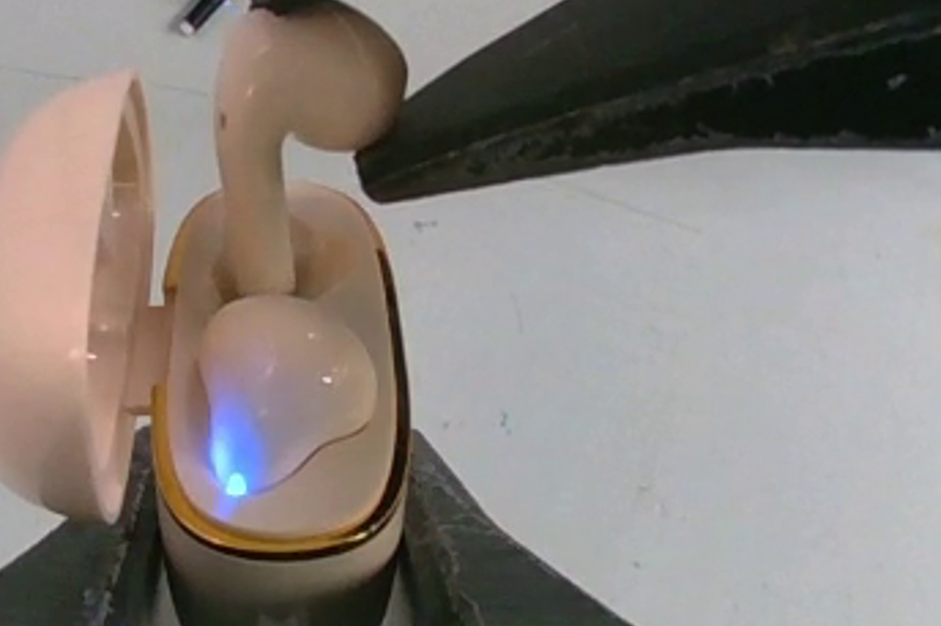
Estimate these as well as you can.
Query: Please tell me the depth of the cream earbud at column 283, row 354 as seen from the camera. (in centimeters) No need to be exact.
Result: The depth is 10 centimeters.
